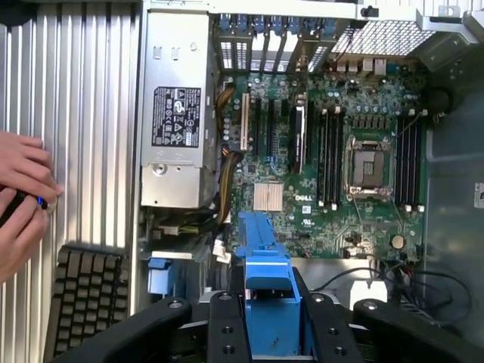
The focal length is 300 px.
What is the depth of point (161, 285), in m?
0.327
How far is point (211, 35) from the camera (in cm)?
33.7
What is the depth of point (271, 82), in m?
0.468
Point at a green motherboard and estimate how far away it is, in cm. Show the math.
Position in the image: (364, 140)
Opposite edges: (324, 74), (324, 257)
Span in pixels = 257 − 74 = 183 px
Actual span ≈ 28.8 cm
Depth = focal length × actual span / span in pixels = 300 × 28.8 / 183 = 47.2 cm
